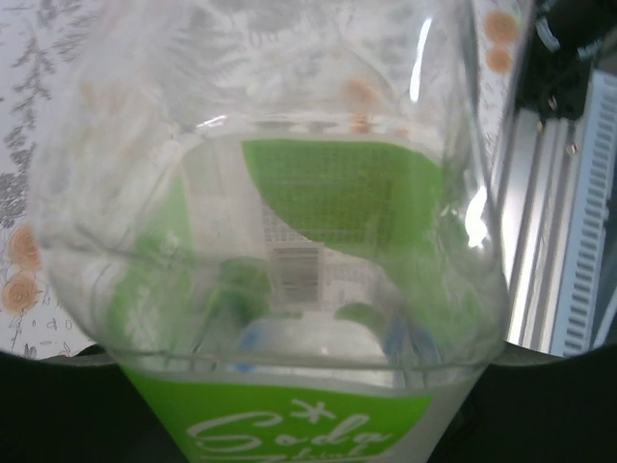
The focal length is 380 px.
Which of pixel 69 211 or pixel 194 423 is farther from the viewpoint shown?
pixel 69 211

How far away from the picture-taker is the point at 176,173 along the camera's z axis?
1.142 feet

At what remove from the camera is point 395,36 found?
360 millimetres

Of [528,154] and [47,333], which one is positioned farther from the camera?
[528,154]

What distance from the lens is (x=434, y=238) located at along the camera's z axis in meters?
0.338

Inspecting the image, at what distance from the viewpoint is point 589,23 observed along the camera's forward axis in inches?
14.07

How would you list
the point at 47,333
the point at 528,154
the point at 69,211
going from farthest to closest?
the point at 528,154
the point at 69,211
the point at 47,333

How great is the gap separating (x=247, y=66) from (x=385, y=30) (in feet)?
0.450

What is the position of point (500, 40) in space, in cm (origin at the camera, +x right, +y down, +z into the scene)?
(21.1, -20.7, 40.2)

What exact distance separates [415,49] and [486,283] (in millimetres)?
229

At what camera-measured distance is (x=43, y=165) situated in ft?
1.097

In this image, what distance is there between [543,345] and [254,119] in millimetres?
344

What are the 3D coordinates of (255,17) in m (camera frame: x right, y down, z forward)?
(-0.047, -0.208, 0.364)

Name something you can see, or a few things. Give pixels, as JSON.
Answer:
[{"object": "green-labelled transparent bottle", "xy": [289, 289]}]

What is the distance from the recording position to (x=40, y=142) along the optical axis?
33.6 cm

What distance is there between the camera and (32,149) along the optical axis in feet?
1.096

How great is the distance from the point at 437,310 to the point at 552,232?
0.151 metres

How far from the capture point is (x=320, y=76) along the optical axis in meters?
0.358
